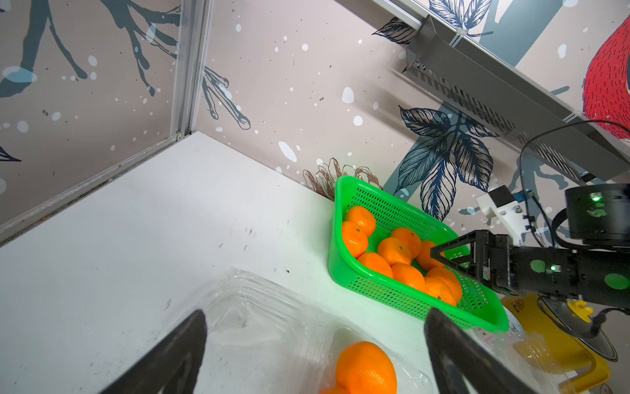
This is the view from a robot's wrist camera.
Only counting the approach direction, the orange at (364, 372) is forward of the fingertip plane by 0.08 meters.
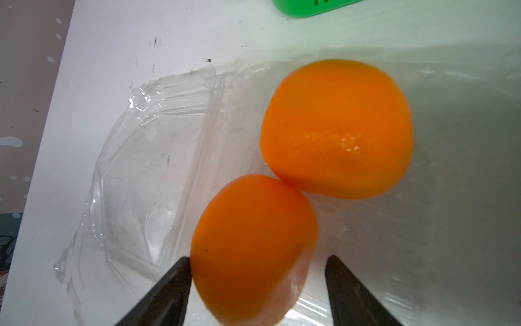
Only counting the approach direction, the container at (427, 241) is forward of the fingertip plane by 0.02 meters.
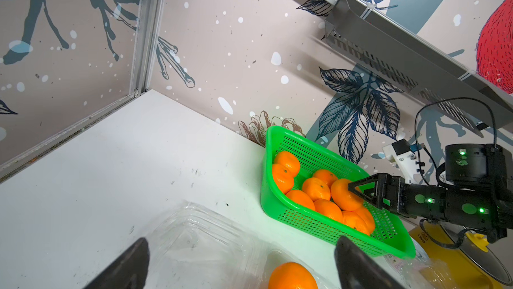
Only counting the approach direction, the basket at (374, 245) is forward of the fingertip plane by 0.18 meters.
